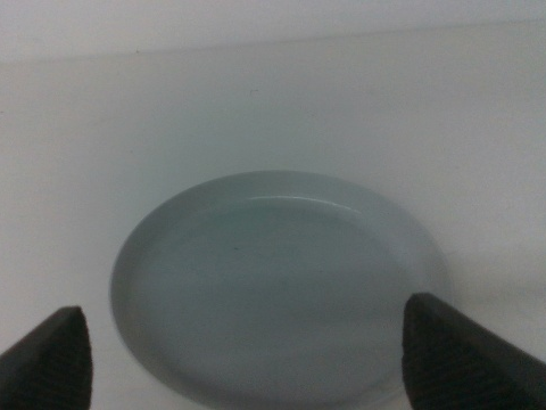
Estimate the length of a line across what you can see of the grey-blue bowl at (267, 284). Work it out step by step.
Physical span ~ 19.4 cm
Opposite edges: (110, 290), (449, 290)
Span in pixels = 449 - 110 = 339 px
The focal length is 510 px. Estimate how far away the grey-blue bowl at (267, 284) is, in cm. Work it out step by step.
Distance = focal length * physical span / span in pixels = 510 * 19.4 / 339 = 29.2 cm
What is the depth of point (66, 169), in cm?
41.6
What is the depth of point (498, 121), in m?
0.449
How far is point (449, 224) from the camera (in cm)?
34.1
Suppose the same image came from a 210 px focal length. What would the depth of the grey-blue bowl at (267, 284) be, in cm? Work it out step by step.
Distance = focal length * physical span / span in pixels = 210 * 19.4 / 339 = 12.0 cm
